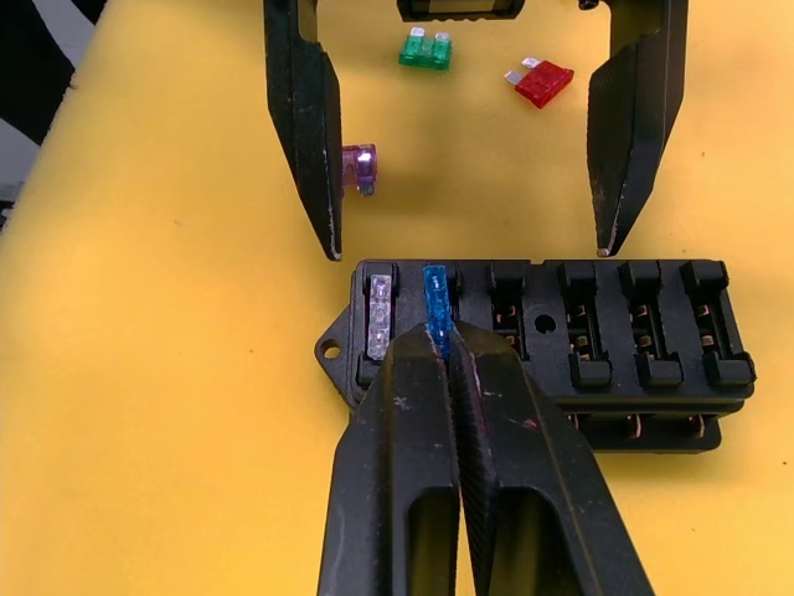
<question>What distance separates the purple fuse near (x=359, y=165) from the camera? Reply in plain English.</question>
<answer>15 cm or so.</answer>
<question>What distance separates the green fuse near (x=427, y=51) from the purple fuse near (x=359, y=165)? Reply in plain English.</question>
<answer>Roughly 6 cm.</answer>
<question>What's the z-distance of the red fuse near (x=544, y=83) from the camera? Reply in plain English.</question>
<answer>I'd estimate 17 cm.</answer>
